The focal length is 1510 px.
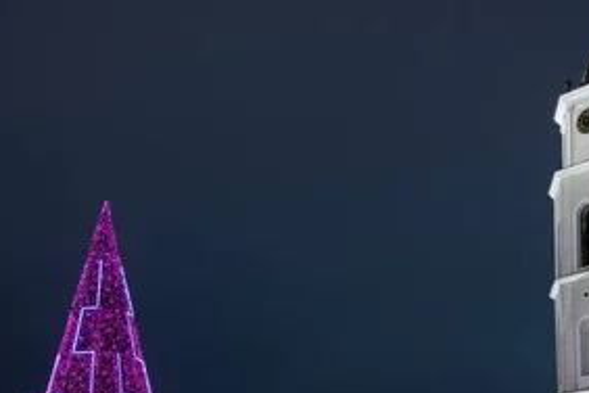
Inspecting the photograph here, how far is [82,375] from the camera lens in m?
41.8

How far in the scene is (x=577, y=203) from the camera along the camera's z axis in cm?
6919

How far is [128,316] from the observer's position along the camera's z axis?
4265cm

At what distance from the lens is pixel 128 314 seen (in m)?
42.6

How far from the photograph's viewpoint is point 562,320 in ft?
228

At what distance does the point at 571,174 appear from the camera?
69.7m

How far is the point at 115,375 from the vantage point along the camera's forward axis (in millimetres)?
41819

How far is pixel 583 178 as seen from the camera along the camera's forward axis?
227ft
